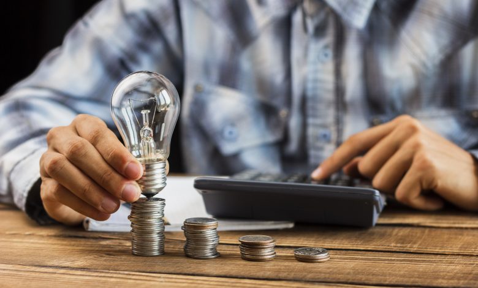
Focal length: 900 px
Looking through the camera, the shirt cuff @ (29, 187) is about 78.5 cm away.
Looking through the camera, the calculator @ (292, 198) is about 72.6 cm away.
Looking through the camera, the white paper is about 78.0 cm away.
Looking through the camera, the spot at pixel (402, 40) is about 108.8 cm away.
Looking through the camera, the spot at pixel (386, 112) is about 109.0 cm away.
